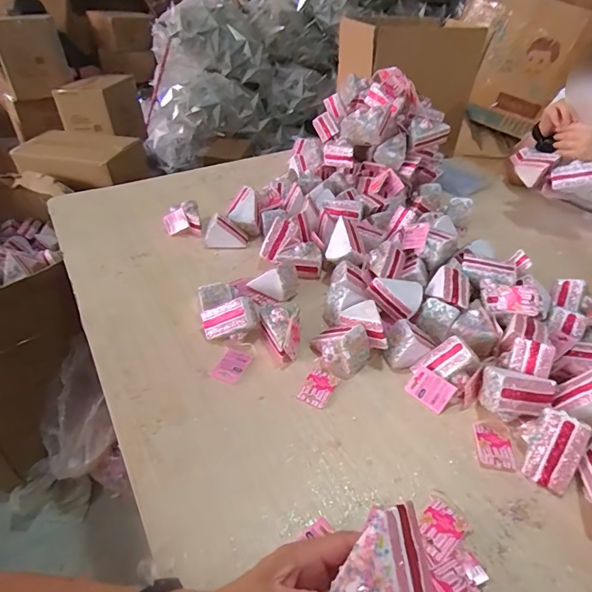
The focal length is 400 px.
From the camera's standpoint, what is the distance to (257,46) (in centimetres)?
254.2

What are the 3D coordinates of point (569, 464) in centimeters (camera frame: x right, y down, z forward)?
(33.4, 20.6, 49.3)

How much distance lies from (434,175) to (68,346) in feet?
3.522

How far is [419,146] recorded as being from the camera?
1.006 meters

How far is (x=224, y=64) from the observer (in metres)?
2.543

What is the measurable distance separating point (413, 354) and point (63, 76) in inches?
104.70

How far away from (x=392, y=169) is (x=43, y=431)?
120.3cm

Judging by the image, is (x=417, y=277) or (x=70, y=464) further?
(x=70, y=464)

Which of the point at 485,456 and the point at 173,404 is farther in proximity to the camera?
the point at 173,404

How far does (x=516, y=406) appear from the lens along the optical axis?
54.8 centimetres

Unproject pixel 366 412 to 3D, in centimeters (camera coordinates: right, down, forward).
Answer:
(10.3, 17.1, 59.1)

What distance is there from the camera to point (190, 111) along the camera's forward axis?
8.620ft

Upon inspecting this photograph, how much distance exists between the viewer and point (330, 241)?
0.803 m

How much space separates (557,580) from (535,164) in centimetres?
86.3

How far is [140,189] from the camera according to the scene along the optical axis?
121.0 cm

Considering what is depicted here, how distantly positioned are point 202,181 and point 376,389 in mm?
895

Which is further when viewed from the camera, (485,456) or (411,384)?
(411,384)

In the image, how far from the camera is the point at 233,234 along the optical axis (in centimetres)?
92.6

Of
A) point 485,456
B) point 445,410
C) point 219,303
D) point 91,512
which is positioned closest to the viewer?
point 485,456

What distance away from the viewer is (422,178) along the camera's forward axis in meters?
1.098

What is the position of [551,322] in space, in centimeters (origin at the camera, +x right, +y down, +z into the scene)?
(42.5, 4.4, 67.3)

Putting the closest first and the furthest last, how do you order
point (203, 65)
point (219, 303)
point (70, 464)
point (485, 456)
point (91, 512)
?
1. point (485, 456)
2. point (219, 303)
3. point (70, 464)
4. point (91, 512)
5. point (203, 65)

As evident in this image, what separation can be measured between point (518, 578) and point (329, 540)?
0.284m
